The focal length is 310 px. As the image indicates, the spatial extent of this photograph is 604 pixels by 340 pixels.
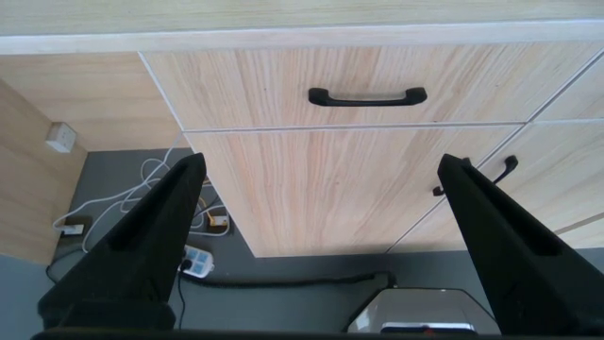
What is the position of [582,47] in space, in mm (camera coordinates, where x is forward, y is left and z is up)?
(312, -277, 124)

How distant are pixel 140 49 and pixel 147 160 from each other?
1.028 metres

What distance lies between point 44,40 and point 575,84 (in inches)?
21.27

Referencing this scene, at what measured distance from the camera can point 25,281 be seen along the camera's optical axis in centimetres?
103.3

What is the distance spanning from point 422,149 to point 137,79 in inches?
33.22

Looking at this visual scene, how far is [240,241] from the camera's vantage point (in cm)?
110.1

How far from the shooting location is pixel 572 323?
7.0cm

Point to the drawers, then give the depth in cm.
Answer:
(377, 85), 34.5 cm

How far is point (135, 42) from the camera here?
281 millimetres

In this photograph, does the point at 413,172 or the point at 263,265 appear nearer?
the point at 413,172

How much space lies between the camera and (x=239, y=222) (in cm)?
71.3

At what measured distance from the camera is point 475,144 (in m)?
0.461

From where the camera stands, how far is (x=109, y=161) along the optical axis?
1213 millimetres

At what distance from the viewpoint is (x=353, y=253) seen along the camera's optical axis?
1.043 meters

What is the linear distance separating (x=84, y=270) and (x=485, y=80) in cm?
39.1

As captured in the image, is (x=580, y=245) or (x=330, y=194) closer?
(x=330, y=194)

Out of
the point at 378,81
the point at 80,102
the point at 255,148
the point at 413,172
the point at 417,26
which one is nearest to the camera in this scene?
the point at 417,26

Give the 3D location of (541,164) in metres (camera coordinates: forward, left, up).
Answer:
(0.530, -0.404, 0.015)
